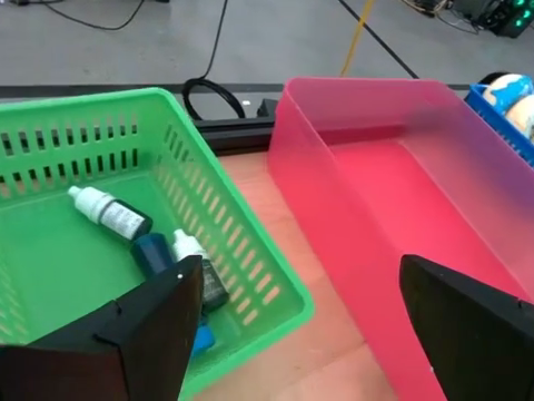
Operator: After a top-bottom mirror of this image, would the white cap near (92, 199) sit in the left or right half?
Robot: left
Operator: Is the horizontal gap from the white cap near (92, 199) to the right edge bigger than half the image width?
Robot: yes
